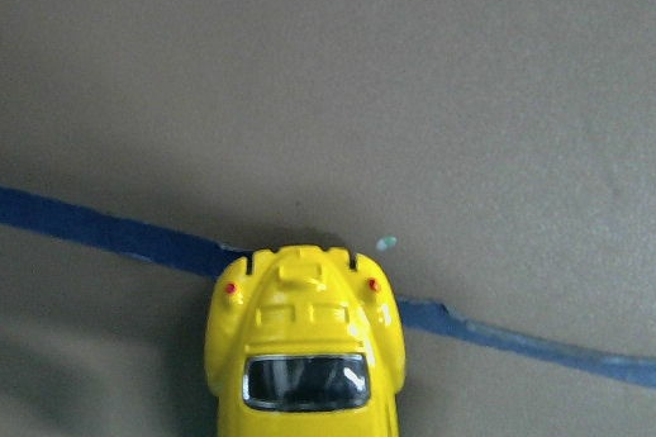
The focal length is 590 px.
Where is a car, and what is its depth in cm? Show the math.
Pixel: (304, 338)
Endpoints: (205, 361), (404, 361)
Span in the image = 404 − 205 = 199 px
Real span ≈ 4.4 cm
Distance from the camera = focal length × real span / span in the image = 590 × 4.4 / 199 = 13.0 cm
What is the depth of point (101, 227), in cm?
15.4
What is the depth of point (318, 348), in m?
0.12
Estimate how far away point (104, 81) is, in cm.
14.7
